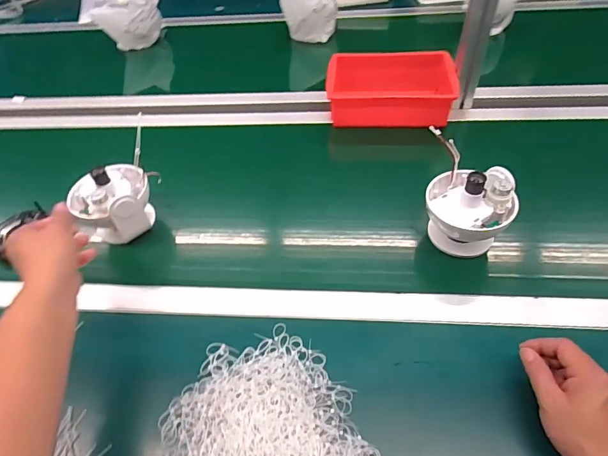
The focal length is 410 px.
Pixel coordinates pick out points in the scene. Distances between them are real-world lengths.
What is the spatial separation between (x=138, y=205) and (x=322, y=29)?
68.7 centimetres

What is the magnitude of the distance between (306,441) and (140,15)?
107.3 centimetres

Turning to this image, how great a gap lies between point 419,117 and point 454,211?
0.30 metres

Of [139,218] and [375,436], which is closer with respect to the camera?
[375,436]

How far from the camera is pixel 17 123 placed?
3.024ft

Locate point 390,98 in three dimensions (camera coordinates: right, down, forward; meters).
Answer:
(0.162, -0.243, 0.757)

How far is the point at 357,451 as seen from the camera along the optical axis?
41.4 centimetres

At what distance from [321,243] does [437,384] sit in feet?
0.84

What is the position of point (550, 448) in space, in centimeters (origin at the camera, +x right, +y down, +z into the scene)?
(23.9, 21.4, 39.4)

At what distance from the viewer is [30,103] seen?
97.9cm

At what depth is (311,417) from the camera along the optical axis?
43.2cm

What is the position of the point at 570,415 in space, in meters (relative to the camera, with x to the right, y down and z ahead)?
(0.247, 0.174, 0.376)

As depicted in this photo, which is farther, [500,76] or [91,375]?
[500,76]

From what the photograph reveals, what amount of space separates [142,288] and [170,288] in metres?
0.05

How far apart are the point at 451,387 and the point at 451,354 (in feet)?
0.15

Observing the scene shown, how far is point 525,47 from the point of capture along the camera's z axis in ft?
4.60

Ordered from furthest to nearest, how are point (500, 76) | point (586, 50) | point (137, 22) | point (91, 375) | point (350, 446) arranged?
point (500, 76), point (586, 50), point (137, 22), point (91, 375), point (350, 446)

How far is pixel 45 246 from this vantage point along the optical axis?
45.2 cm

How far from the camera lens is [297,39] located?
104.2cm

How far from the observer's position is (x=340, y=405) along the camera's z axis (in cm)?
45.3

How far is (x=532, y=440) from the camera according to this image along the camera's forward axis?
399mm

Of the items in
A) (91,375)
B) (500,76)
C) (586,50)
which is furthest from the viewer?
(500,76)

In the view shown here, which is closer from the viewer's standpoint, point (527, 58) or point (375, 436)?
point (375, 436)
